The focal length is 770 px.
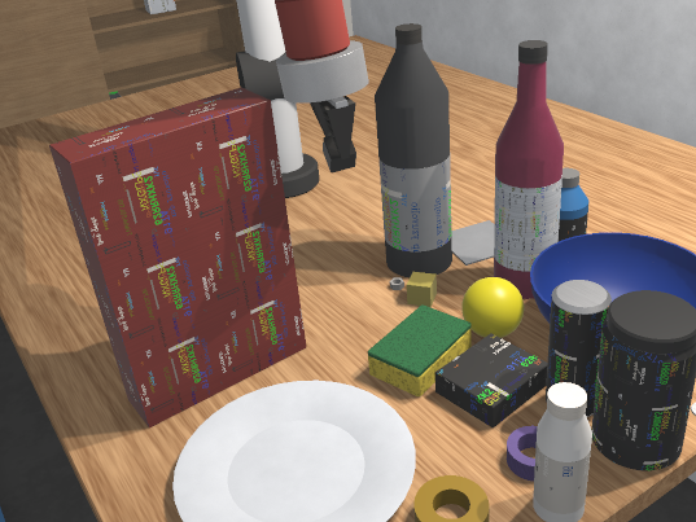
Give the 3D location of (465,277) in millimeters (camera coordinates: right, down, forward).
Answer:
(151, 22, 982)

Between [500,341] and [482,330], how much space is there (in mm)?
29

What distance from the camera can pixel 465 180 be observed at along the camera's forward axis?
1.218 metres

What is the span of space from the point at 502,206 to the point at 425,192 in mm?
96

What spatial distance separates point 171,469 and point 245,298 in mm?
184

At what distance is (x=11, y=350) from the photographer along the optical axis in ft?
6.947

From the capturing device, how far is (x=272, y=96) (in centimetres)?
114.7

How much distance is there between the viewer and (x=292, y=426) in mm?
773

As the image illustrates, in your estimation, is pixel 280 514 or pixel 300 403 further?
pixel 300 403

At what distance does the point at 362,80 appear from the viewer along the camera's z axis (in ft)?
2.390

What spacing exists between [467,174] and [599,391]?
61.3 cm

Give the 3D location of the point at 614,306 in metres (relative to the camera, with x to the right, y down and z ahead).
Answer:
(0.229, 0.039, 0.655)

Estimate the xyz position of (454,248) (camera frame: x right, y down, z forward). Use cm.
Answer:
(14.5, -1.8, 104.1)

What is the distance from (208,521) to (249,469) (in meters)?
0.071

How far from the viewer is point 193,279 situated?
0.757m

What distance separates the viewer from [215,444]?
0.752 m

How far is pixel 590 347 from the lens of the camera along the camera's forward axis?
0.702 metres

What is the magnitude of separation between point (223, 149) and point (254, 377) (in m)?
0.267

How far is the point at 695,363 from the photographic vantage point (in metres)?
0.632
